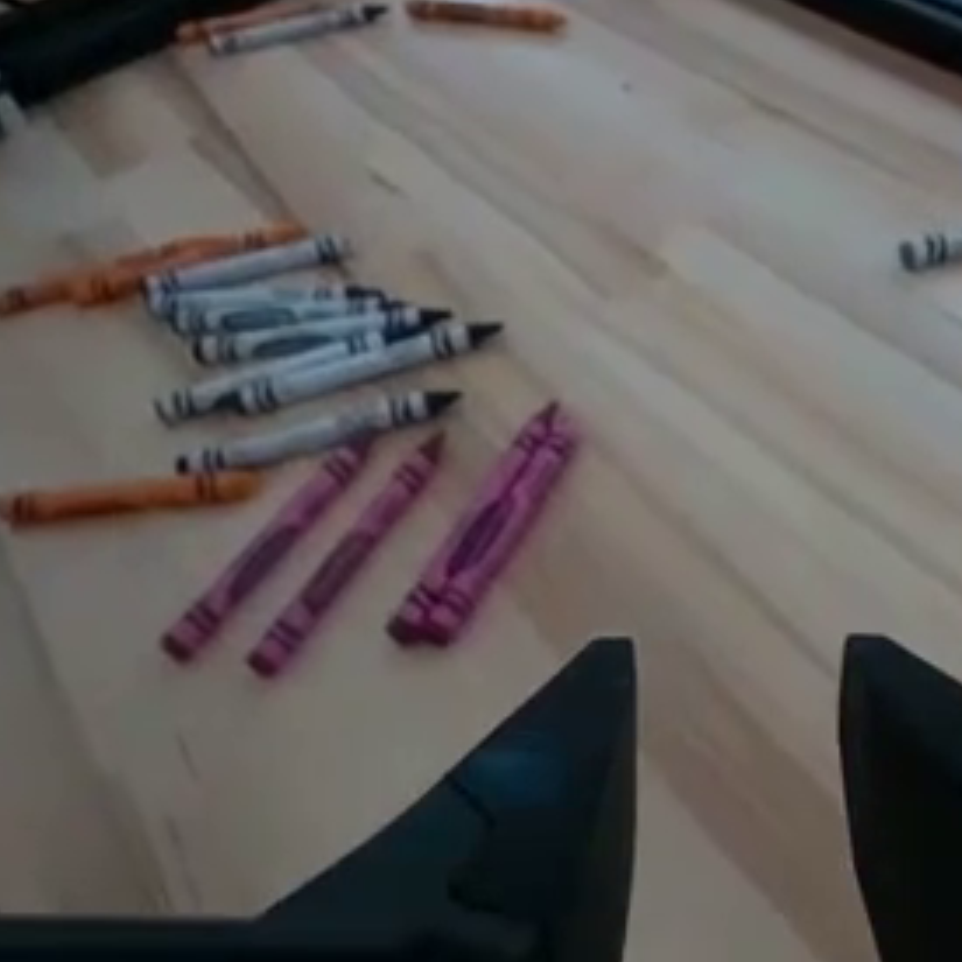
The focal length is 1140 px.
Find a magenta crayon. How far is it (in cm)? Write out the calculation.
Pixel: (302, 512)
Opposite edges: (171, 654), (371, 439)
Size in the image = √((371 - 171)² + (654 - 439)²) = 294 px
True size ≈ 8.9 cm
Depth = focal length · true size / size in the image = 1140 · 8.9 / 294 = 34.5 cm
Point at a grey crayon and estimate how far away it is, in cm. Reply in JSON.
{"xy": [246, 40], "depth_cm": 56.7}
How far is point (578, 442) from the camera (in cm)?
34.7
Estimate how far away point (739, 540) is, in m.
0.31
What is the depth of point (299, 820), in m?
0.28
